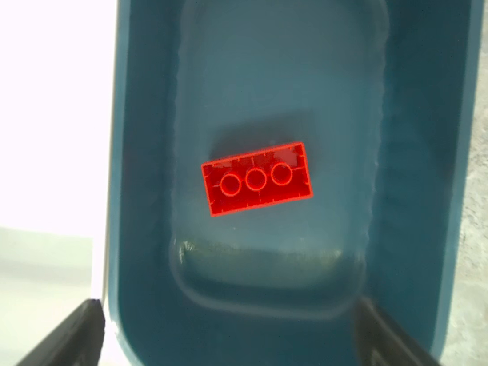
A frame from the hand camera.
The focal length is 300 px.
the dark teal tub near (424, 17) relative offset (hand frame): right 0.106 metres / up 0.073 metres / forward 0.107 metres
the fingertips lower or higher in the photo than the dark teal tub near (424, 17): lower
